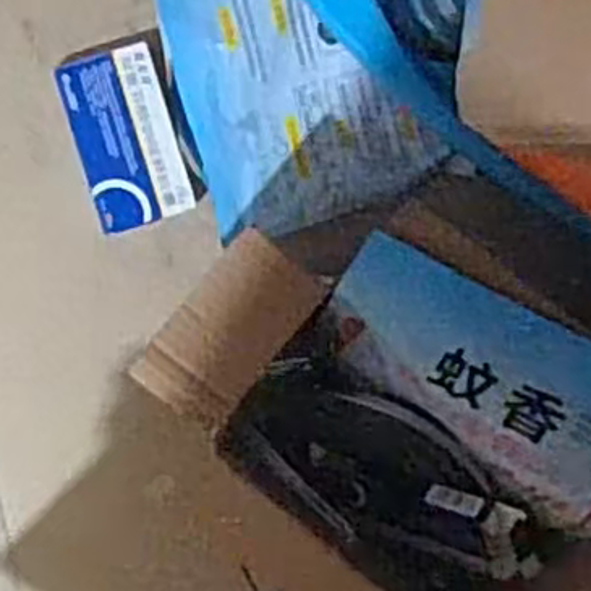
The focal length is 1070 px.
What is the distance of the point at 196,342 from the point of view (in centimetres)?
55.2

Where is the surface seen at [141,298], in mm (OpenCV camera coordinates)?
(-101, 2, 694)

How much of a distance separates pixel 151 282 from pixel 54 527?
0.171m

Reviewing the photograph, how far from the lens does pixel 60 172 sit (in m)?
0.674

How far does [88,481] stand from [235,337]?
0.202 m

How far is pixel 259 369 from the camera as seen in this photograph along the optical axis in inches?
22.31

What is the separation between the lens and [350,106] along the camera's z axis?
68.0cm

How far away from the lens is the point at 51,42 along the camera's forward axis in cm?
65.9

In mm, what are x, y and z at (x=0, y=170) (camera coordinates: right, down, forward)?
(-189, -80, 665)

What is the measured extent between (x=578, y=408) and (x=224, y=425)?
0.602ft

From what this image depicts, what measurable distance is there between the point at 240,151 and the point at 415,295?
0.169 m

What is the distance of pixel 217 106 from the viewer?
0.667m

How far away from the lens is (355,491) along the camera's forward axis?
66.2 centimetres

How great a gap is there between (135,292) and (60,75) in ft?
0.493

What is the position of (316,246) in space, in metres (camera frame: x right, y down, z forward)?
(0.013, -0.032, 0.691)

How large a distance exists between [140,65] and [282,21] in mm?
95

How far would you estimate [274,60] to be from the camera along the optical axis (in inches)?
26.20

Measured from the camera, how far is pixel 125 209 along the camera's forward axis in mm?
653
